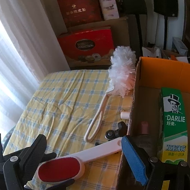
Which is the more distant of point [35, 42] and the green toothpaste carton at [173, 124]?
Point [35, 42] lies farther out.
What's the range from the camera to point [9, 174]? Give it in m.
0.043 meters.
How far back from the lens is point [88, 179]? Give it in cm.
It's roughly 17.8 centimeters from the lens.
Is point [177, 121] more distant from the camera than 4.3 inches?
yes
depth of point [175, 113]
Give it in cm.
Close to 18.7 centimeters.
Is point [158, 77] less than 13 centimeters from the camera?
no
